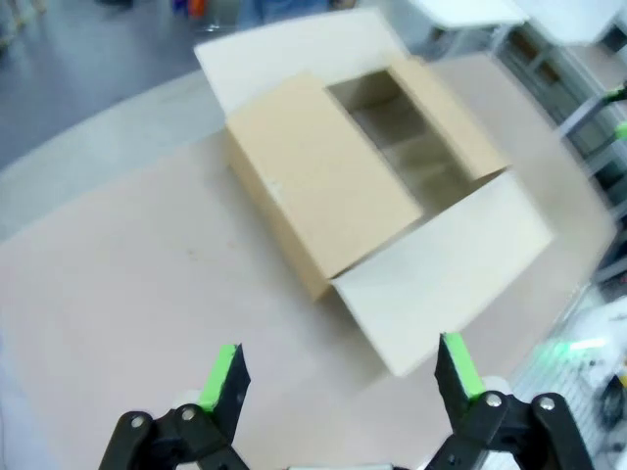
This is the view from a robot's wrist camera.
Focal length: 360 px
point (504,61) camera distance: 227.1 centimetres
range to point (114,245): 44.5 centimetres
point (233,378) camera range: 11.9 centimetres
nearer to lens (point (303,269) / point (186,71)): point (303,269)
